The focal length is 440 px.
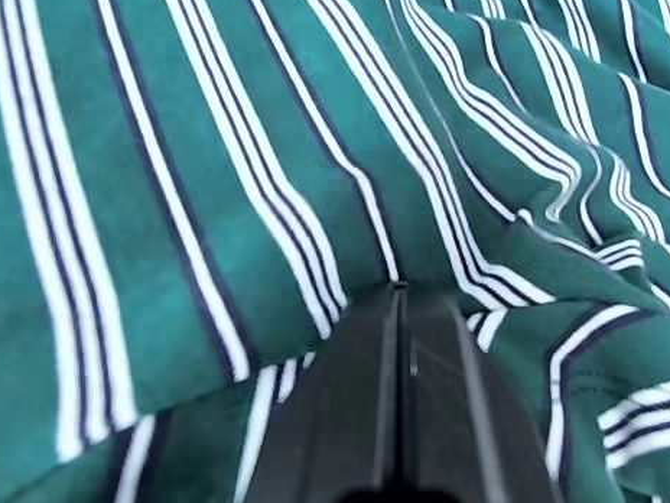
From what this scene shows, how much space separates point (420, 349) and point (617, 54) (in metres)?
0.170

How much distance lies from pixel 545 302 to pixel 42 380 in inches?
4.46

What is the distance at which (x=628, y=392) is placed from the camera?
8.3 cm

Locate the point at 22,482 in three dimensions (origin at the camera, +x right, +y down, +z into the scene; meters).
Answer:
(-0.065, 0.048, 0.095)

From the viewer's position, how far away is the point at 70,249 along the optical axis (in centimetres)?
11.0

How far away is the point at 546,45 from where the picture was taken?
5.71 inches

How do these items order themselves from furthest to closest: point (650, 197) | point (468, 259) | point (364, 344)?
point (650, 197), point (468, 259), point (364, 344)

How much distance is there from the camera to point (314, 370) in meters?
0.070

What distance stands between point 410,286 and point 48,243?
0.088m

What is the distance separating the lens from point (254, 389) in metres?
0.092

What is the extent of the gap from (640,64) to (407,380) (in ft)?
0.591

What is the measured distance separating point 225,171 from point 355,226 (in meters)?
0.032

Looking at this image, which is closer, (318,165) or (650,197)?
(318,165)

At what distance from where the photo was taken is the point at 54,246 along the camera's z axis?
0.110m

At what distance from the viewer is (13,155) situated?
11.4cm

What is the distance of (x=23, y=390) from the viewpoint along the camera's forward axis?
0.101m

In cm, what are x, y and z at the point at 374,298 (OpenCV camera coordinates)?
(0.7, 0.9, 7.9)

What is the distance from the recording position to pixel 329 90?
11.4 cm

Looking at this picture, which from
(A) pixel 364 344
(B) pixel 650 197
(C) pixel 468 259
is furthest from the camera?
(B) pixel 650 197

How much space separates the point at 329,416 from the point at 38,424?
0.249 feet

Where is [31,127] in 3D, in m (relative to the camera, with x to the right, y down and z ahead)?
(-0.075, -0.031, 0.115)

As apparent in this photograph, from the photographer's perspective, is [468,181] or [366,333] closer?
[366,333]
